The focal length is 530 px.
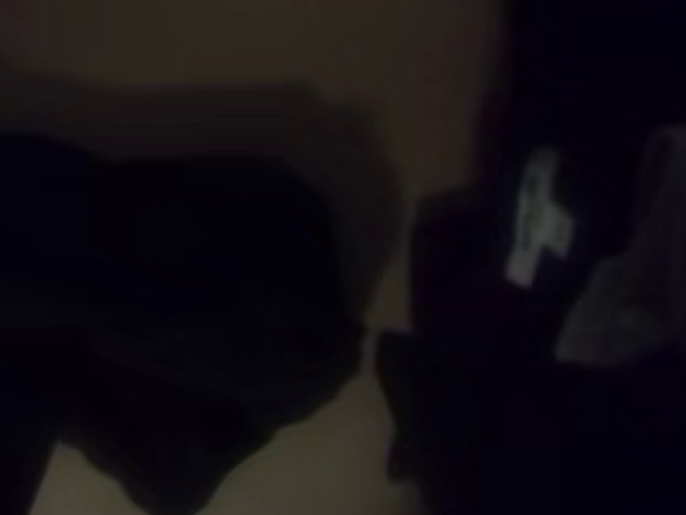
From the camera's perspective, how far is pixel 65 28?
24.6cm

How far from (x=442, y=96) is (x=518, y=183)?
103 mm

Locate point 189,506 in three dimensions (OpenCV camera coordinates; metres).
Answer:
(-0.080, 0.143, 0.268)

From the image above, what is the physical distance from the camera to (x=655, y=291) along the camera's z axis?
13.2 cm

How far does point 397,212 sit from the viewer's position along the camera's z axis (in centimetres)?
25.4

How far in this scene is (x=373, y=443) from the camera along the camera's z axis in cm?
26.5

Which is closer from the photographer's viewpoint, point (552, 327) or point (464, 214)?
point (552, 327)

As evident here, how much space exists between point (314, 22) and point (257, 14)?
30 millimetres

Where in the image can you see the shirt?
[113, 225]

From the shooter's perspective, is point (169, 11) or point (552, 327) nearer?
point (552, 327)

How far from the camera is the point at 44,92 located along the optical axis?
24.9 cm

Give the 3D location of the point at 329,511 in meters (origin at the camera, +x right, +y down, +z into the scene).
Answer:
(-0.002, 0.139, 0.268)

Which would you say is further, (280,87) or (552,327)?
(280,87)

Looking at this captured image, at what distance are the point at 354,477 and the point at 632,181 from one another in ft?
0.661

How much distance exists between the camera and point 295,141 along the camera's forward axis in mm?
251

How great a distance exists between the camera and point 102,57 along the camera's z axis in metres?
0.248

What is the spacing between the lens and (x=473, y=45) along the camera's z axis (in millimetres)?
247

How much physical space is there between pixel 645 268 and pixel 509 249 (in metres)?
0.049
